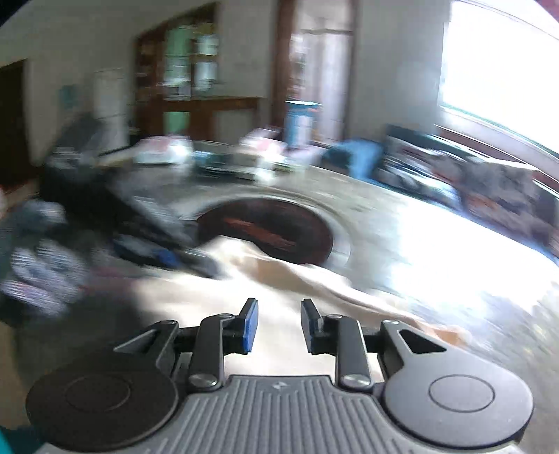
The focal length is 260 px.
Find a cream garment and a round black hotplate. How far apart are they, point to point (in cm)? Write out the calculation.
Cream garment: at (181, 297), depth ≈ 21.8 cm
Round black hotplate: at (284, 229), depth ≈ 38.9 cm
Gap in the image plane ≈ 11.8 cm
Depth gap = 38.9 - 21.8 = 17.1 cm
Total distance = sqrt(gap in the image plane^2 + depth gap^2) = sqrt(11.8^2 + 17.1^2) = 20.8 cm
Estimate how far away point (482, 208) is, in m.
1.36
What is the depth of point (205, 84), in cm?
247.8
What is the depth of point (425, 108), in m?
1.61
